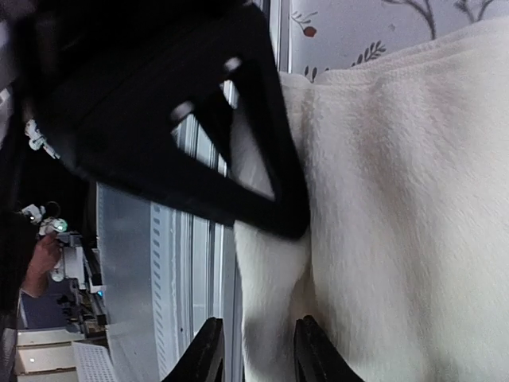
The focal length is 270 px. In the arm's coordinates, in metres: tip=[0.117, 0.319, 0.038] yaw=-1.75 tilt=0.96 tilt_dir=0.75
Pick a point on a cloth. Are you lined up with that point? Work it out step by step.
Cloth: at (398, 268)
Spot straight below the gripper: (259, 327)
Gap right in the image ≈ 0.043 m
Gap up in the image ≈ 0.023 m
Image right, in the arm's axes = (cos(yaw), sin(yaw)) = (cos(-1.75), sin(-1.75)) = (-0.178, -0.984)
Image up, in the arm's axes = (-sin(yaw), cos(yaw)) = (0.984, -0.178)
Move = gap right * image right + gap up * image up = 0.043 * (-0.178, -0.984) + 0.023 * (0.984, -0.178) = (0.015, -0.046) m
Goal = tip + move = (0.117, 0.319) + (0.015, -0.046) = (0.132, 0.273) m
Length of the move = sqrt(0.015^2 + (-0.046)^2) = 0.048 m
Lined up (within 0.02 m)? 0.048 >= 0.02, so no
